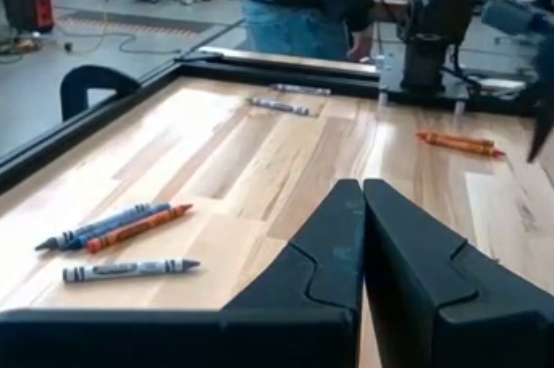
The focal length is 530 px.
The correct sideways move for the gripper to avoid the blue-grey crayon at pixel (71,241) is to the right.
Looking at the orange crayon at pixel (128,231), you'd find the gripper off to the right in this shot.
